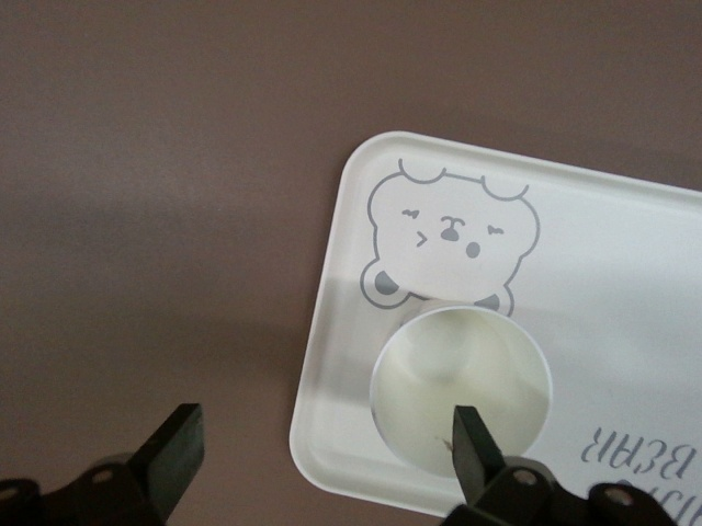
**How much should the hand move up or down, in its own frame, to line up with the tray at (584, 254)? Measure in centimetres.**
up: 6.2

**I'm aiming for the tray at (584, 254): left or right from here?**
right

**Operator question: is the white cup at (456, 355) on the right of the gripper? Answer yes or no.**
Yes

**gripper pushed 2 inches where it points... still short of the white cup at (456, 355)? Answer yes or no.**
Yes

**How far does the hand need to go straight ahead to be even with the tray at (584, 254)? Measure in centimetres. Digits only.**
9.5

